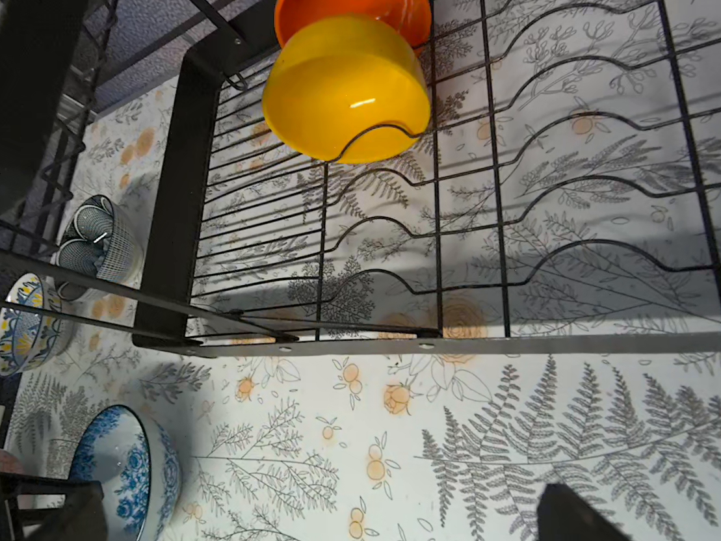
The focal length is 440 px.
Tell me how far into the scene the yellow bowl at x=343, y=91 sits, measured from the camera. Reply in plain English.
That's 12.1 in.

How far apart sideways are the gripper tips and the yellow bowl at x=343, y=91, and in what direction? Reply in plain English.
0.6 in right, approximately.

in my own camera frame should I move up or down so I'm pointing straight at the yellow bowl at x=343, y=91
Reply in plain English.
Up, in the image.

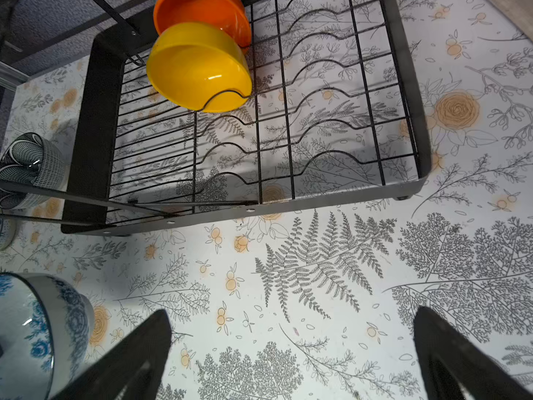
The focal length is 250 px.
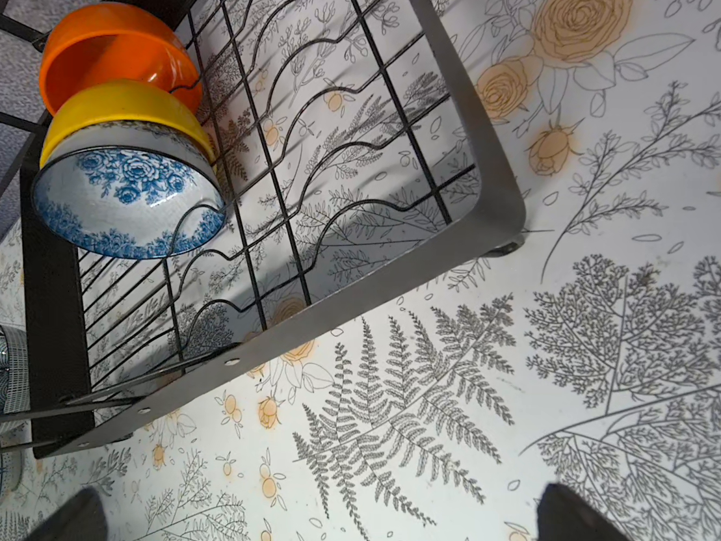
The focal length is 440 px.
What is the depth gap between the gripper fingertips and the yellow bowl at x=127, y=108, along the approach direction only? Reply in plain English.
About 8.4 in along the axis.

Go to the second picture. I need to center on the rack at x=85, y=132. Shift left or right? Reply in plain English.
The rack at x=85, y=132? left.

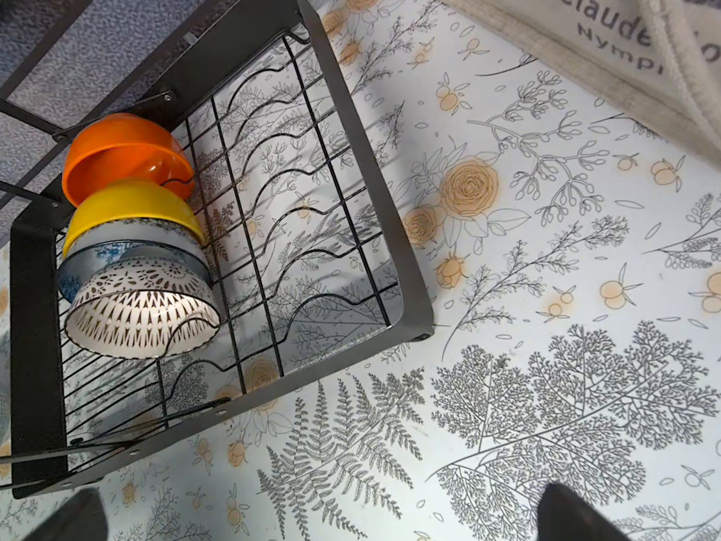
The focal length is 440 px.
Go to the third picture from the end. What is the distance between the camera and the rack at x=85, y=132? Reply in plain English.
Estimated at 13.2 in.

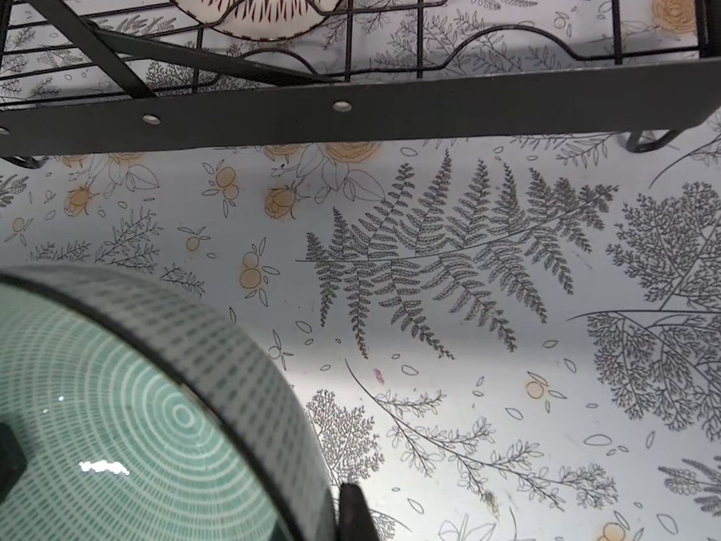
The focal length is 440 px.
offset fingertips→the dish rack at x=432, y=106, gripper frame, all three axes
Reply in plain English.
Estimate: 1.8 in right, 2.4 in up and 5.1 in forward.

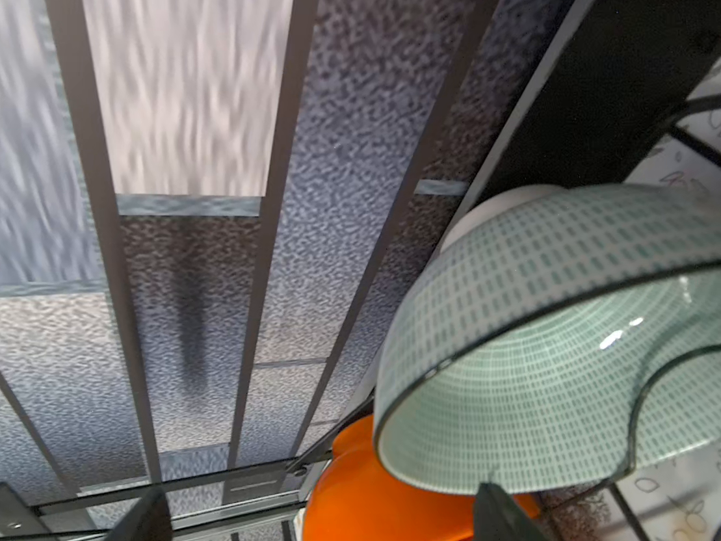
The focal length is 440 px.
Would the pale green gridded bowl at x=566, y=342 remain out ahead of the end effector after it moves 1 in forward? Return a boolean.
true

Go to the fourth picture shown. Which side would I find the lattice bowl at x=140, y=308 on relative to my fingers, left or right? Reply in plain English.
Hmm, left.

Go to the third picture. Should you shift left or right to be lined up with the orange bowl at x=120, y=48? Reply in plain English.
Left.

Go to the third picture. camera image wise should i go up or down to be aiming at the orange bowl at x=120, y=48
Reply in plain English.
Needs to go up.

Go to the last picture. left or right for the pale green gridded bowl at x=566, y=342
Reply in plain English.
It's right for the pale green gridded bowl at x=566, y=342.

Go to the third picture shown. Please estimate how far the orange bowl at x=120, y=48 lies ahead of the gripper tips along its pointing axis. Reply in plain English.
The orange bowl at x=120, y=48: 12.2 in.

